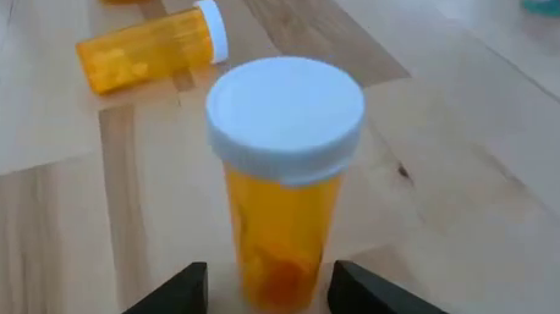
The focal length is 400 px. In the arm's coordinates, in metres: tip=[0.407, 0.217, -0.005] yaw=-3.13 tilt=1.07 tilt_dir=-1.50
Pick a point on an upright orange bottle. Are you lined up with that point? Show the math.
Upright orange bottle: pixel (283, 186)
Spot straight below the gripper: (274, 278)
Offset right in the image ~ 0.002 m
Offset up in the image ~ -0.015 m (measured in the arm's xy plane; from this camera angle, the point appears above the landing spot)
Image right, in the arm's axes = (cos(yaw), sin(yaw)) = (cos(-3.13), sin(-3.13)) = (-1.000, -0.012)
Image up, in the arm's axes = (-sin(yaw), cos(yaw)) = (0.012, -1.000)
Move = offset right * image right + offset up * image up = 0.002 * (-1.000, -0.012) + (-0.015) * (0.012, -1.000) = (-0.002, 0.015) m
Goal = tip + move = (0.407, 0.217) + (-0.002, 0.015) = (0.405, 0.232) m
Length of the move = sqrt((-0.002)**2 + 0.015**2) = 0.015 m
Lined up (within 0.02 m)? 0.015 < 0.02, so yes
